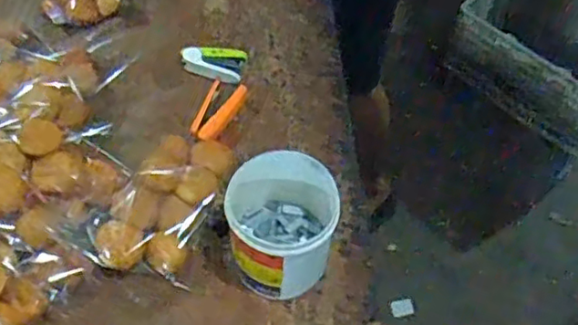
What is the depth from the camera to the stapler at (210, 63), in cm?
85.3
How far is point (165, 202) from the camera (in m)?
0.690
